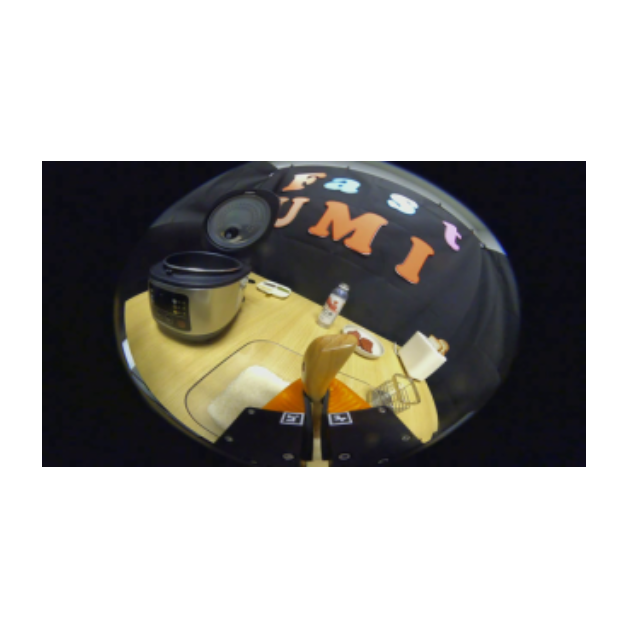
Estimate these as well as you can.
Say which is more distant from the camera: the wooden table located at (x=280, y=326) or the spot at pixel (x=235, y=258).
The wooden table located at (x=280, y=326).
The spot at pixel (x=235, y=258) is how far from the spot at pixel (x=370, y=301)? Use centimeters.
~64.2 centimetres.
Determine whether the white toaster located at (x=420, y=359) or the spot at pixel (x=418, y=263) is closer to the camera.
The white toaster located at (x=420, y=359).
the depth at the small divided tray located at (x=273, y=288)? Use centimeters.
~61.2 centimetres.
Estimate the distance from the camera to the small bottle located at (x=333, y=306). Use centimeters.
~46.1 centimetres.
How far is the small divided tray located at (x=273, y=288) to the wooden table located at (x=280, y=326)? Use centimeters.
~29.7 centimetres.
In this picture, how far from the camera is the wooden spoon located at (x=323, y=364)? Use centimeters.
~8.4 centimetres.
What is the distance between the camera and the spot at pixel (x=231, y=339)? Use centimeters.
~26.4 centimetres.
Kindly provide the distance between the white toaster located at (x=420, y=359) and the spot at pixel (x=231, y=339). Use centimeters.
~60.6 centimetres.
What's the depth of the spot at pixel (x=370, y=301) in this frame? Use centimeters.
~67.2 centimetres.
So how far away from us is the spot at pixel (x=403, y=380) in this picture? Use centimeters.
~36.1 centimetres.
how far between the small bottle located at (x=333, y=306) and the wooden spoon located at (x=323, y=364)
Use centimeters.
~38.9 centimetres.
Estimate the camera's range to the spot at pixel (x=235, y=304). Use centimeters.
~24.4 centimetres.
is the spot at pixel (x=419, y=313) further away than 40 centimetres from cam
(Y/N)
Y.
